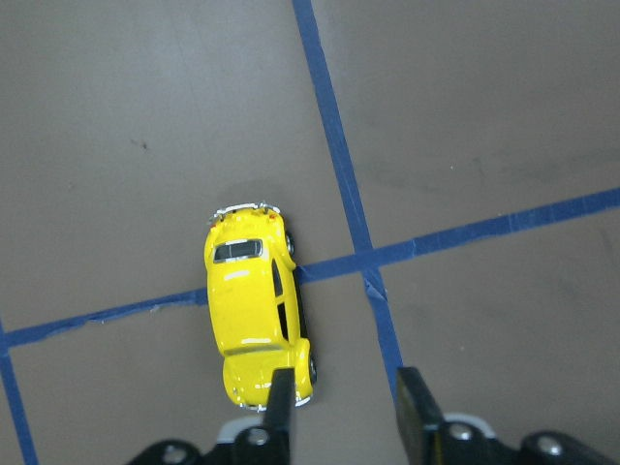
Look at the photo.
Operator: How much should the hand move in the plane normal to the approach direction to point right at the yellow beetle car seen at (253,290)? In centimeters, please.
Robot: Move 4.2 centimeters to the left and 2.1 centimeters up.
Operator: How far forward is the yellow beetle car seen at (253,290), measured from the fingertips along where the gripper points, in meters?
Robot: About 0.070 meters, forward only.
